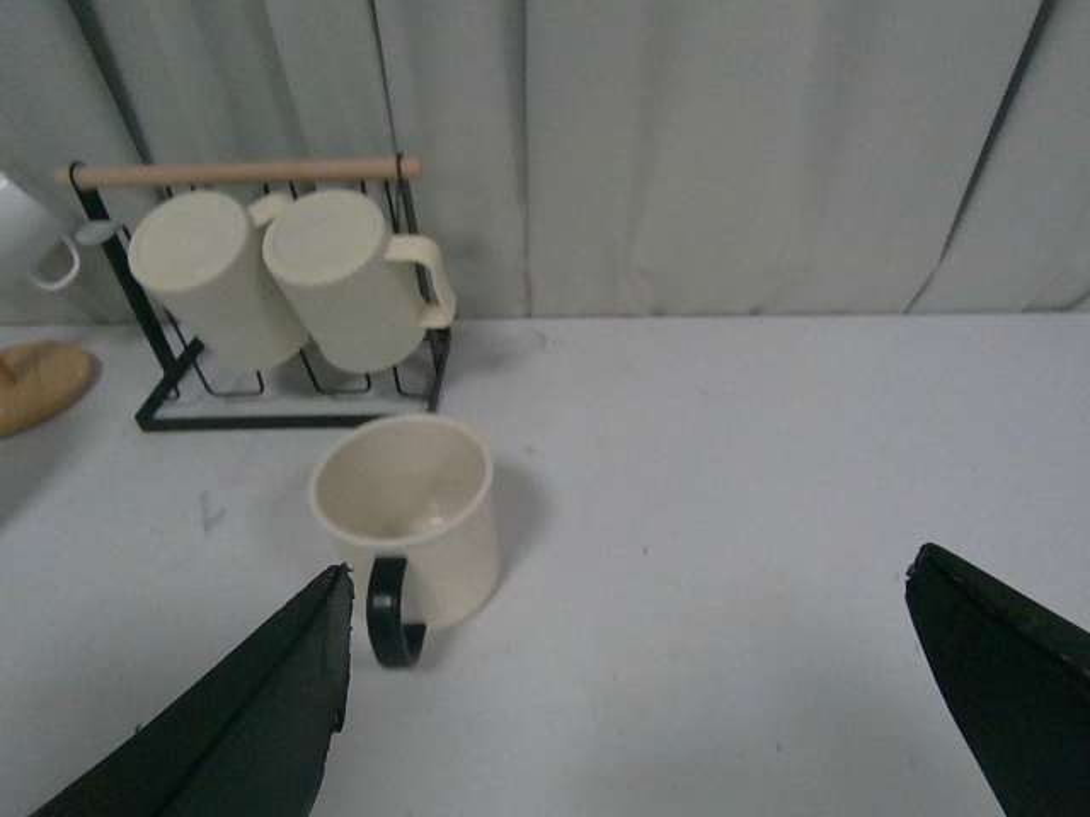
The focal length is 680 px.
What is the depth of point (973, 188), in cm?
50.8
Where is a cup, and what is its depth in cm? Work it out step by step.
Pixel: (402, 489)
Endpoints: (374, 420), (461, 620)
Size in the image = √((461 − 374)² + (620 − 420)²) = 218 px
Actual size ≈ 12.1 cm
Distance = focal length × actual size / size in the image = 680 × 12.1 / 218 = 37.7 cm
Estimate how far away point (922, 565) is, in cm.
9.6
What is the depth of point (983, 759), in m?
0.085
